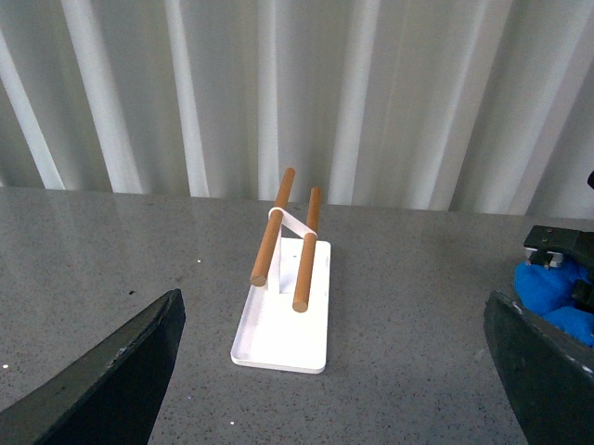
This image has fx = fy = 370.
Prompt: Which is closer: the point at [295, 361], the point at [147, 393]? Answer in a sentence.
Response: It looks like the point at [147, 393] is nearer.

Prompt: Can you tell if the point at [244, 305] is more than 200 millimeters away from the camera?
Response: yes

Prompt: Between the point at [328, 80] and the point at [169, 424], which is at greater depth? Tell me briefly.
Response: Looks like the point at [328, 80].

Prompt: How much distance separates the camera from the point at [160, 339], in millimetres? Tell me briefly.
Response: About 85 millimeters.

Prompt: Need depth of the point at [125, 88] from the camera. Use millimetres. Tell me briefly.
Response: 645 millimeters from the camera.

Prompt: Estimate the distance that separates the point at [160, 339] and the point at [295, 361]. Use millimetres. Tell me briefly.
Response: Roughly 351 millimeters.

